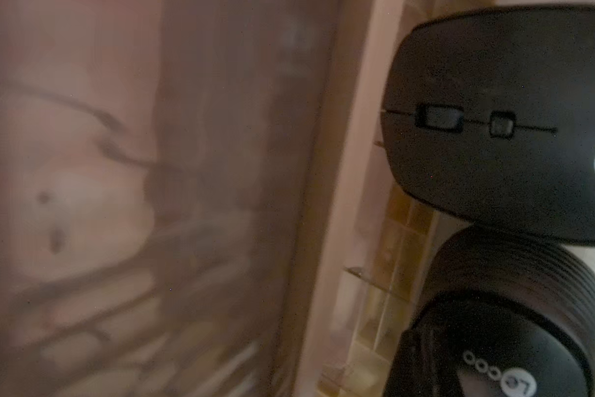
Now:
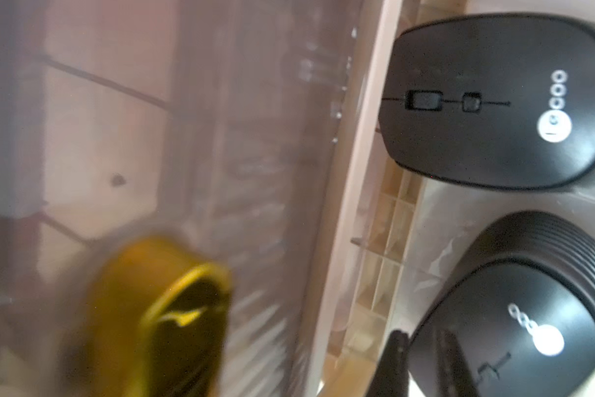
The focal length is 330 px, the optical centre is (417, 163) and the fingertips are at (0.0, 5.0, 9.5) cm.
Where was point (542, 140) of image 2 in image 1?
out of view
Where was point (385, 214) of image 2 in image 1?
[391, 242]
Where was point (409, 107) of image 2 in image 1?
[420, 124]
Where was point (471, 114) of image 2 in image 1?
[501, 141]
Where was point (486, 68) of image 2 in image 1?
[525, 80]
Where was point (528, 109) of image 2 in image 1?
[583, 139]
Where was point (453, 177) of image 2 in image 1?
[475, 219]
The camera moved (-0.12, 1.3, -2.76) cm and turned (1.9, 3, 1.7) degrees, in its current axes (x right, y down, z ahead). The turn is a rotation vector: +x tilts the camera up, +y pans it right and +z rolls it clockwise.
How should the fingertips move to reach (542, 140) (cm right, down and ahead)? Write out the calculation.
Match in image 1: out of view, so can't triangulate
Depth by eye: about 11.1 cm
Right of the camera = (x - centre x) * depth / focal length = (542 - 417) * 11.1 / 330 = 4.2 cm
Down from the camera = (y - centre y) * depth / focal length = (140 - 163) * 11.1 / 330 = -0.8 cm
Offset = (right, down, depth) - fingertips = (4.2, -0.8, 11.1) - (0.0, 5.0, 9.5) = (4.2, -5.8, 1.6) cm
Between the fingers? no
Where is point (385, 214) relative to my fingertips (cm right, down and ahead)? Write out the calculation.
Match in image 1: (391, 242)
Lens distortion: small
With the camera's turn undone = (391, 242) rotated by (-1.9, -3, -1.7) degrees = (376, 255)
Disparity in y = 255 - 214 = 41 px
Pixels from centre = 255 - 163 = 92 px
Depth = (focal length * move down - pixels from centre * move ahead) / disparity = (330 * 1.3 - 92 * (-2.76)) / 41 = (429 - (-253.92)) / 41 = 682.92 / 41 = 16.7 cm
Right of the camera: about -1.6 cm
Down from the camera: about 2.4 cm
Offset = (right, down, depth) - fingertips = (-1.6, 2.4, 16.7) - (0.0, 5.0, 9.5) = (-1.6, -2.6, 7.2) cm
Between the fingers? no
